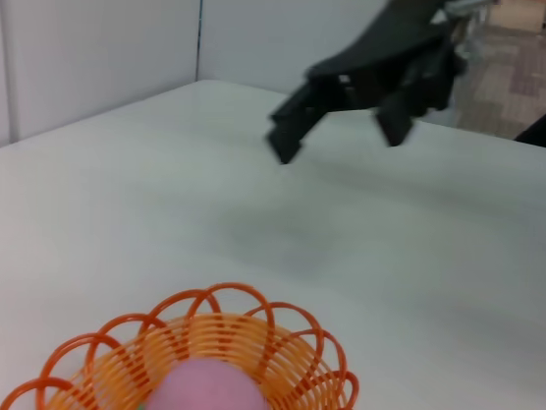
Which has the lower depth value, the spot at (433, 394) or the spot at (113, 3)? The spot at (433, 394)
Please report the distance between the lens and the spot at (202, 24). 83.7 centimetres
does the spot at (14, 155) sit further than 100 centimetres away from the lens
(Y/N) N
